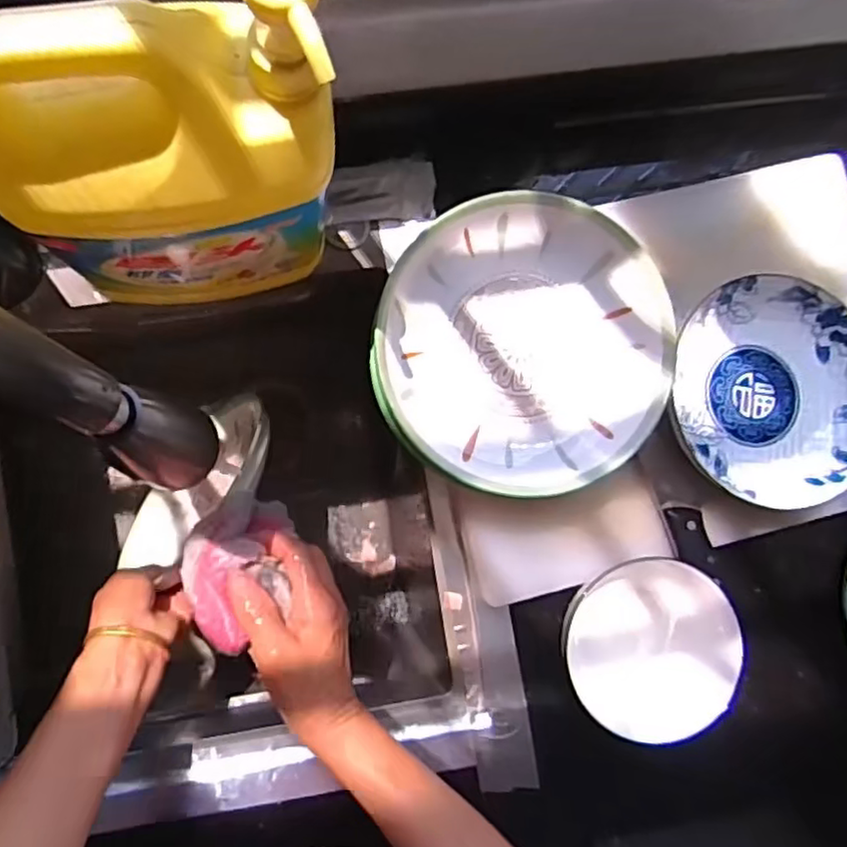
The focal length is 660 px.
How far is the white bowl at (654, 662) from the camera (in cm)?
49.5
